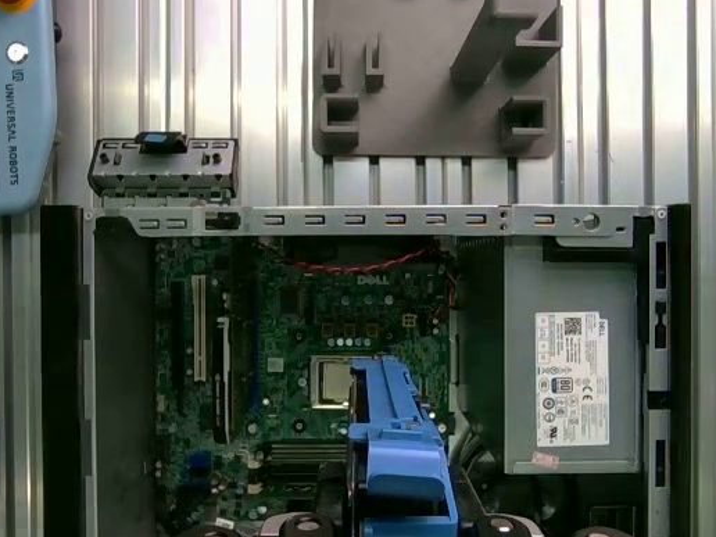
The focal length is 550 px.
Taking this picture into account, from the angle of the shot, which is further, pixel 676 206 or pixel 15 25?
pixel 15 25

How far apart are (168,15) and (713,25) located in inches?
18.73

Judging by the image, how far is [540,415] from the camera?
31.4 centimetres

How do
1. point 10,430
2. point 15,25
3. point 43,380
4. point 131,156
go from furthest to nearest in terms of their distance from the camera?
point 10,430 → point 15,25 → point 131,156 → point 43,380

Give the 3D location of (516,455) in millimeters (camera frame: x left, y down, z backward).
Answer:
(-92, 108, -314)

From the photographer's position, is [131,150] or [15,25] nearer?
[131,150]

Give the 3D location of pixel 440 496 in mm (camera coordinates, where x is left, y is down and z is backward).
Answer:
(-17, 47, -113)

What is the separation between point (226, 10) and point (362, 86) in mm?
136

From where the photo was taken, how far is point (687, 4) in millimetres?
475

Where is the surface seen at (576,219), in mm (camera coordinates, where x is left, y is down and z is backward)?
(-121, -27, -301)

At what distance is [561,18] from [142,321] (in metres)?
0.404

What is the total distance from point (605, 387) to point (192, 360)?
1.014 feet

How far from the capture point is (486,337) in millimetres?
364

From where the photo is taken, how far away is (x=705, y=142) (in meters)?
0.475

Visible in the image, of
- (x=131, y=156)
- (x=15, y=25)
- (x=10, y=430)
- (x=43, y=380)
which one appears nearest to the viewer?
(x=43, y=380)

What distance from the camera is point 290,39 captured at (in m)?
0.471

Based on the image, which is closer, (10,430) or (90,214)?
(90,214)

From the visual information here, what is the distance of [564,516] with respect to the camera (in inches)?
17.94

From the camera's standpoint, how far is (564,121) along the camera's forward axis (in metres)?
0.473

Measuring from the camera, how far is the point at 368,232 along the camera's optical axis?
29.9cm

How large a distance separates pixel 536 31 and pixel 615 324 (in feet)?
0.912

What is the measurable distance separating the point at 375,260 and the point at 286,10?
229mm

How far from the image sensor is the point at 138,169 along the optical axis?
1.104 ft
